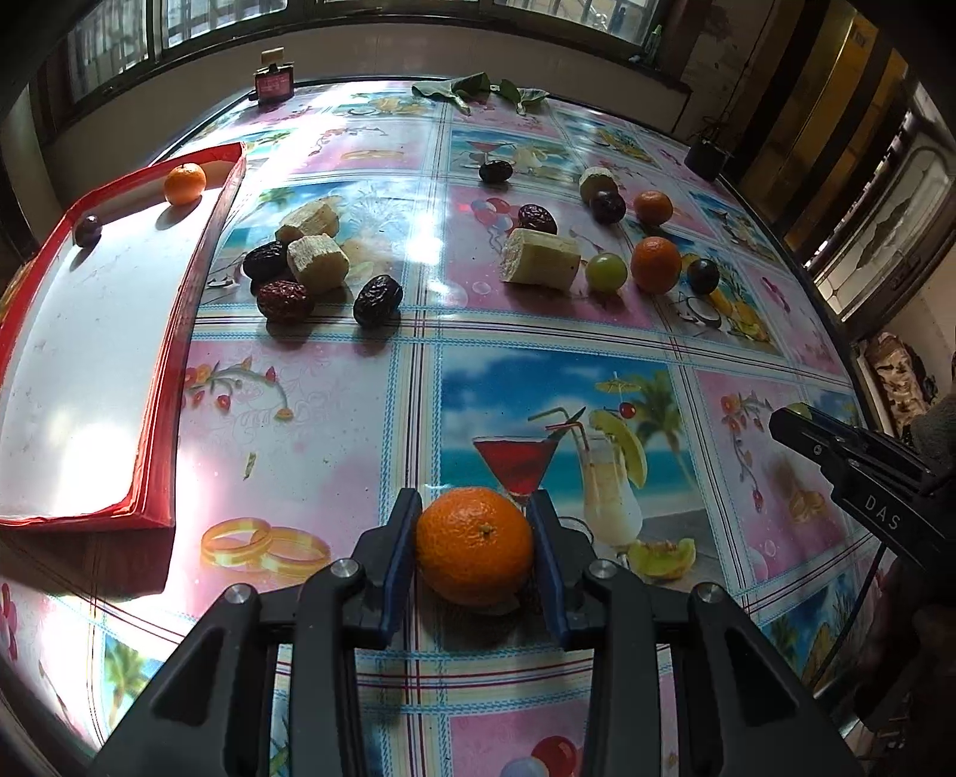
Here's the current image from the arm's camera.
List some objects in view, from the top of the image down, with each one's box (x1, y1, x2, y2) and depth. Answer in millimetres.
- green leaf: [497, 79, 548, 115]; 372 mm
- small black container: [684, 138, 728, 182]; 379 mm
- cream-colored cut chunk: [579, 167, 618, 204]; 240 mm
- dark purple grape: [590, 191, 627, 225]; 231 mm
- cream-colored cut chunk: [275, 199, 339, 244]; 168 mm
- cream-colored cut chunk: [501, 228, 581, 292]; 174 mm
- cream-colored cut chunk: [287, 235, 350, 296]; 153 mm
- green grape: [585, 252, 628, 293]; 190 mm
- dark purple grape: [687, 258, 721, 296]; 218 mm
- dried red date: [256, 280, 314, 324]; 146 mm

